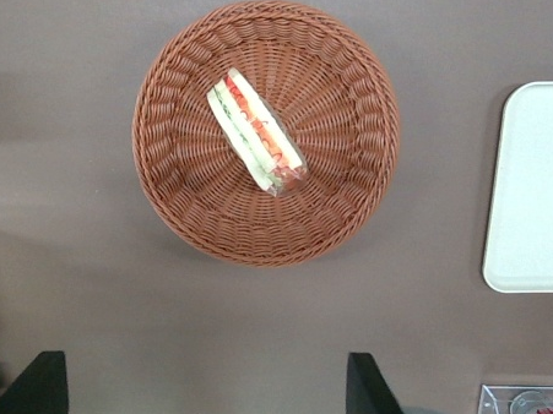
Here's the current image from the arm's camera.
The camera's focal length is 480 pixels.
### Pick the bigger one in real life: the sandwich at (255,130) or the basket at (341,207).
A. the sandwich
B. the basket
B.

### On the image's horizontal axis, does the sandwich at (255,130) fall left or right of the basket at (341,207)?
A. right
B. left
B.

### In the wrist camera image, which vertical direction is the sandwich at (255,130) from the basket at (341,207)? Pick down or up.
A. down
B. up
B.

